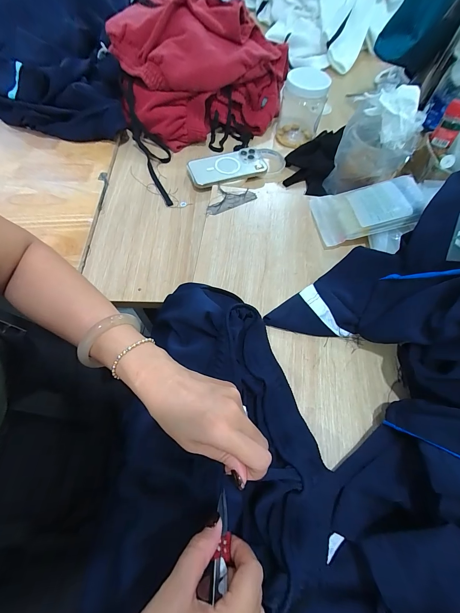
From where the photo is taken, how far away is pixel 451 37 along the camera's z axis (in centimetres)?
58.1

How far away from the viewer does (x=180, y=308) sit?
0.384 m

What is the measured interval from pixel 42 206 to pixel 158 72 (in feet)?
1.171

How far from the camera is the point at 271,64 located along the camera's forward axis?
23.61 inches

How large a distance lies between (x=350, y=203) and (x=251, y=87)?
0.392 metres

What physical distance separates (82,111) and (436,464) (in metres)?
0.833

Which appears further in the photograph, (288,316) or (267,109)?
(267,109)

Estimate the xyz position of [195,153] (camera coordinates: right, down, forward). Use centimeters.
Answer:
(-8.1, -35.8, 62.5)

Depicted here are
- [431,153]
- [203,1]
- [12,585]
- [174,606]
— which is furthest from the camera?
[203,1]

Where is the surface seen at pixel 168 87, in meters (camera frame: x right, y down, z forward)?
(-0.127, -0.457, 0.557)

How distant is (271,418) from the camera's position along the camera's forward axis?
318 millimetres

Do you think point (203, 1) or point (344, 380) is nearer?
point (344, 380)

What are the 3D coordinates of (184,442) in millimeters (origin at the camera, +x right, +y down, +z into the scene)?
(-41, 121, 237)

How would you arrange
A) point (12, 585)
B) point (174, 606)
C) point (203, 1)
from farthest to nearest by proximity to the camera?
point (203, 1) → point (12, 585) → point (174, 606)

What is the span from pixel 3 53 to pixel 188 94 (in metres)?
0.410

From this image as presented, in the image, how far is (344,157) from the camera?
19.09 inches

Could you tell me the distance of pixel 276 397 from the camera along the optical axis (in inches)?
12.97

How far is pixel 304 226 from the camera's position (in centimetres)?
47.6

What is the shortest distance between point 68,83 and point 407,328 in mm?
775

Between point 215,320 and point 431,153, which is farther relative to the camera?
point 431,153

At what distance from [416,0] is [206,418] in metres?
0.850

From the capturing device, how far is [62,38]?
622 millimetres

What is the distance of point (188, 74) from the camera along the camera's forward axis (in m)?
0.546
